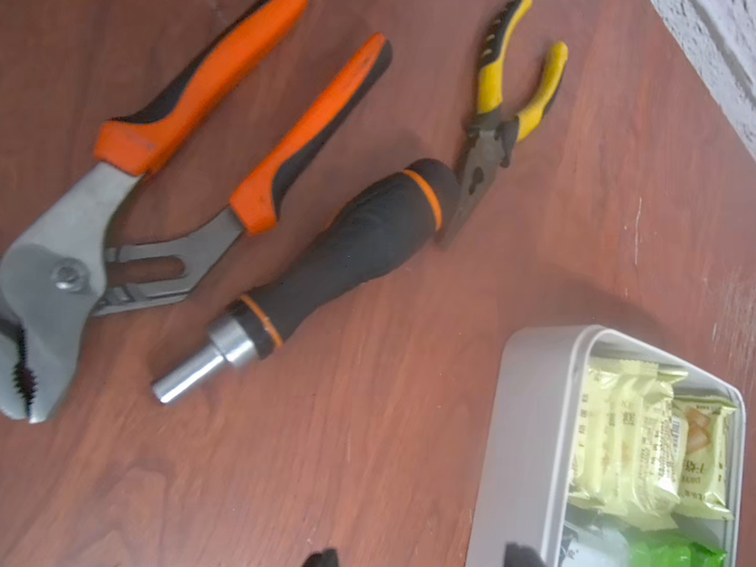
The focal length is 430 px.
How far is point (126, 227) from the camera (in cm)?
16.3
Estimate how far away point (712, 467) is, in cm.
29.5
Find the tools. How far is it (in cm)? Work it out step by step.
Location: (344, 256)
Edge pixels: (161, 402), (453, 171)
Span in the image = √((453 − 161)² + (402 − 171)²) = 372 px
True span ≈ 15.2 cm
Distance from the camera = focal length × true span ÷ span in the image = 430 × 15.2 ÷ 372 = 17.6 cm
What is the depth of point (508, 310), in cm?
26.8
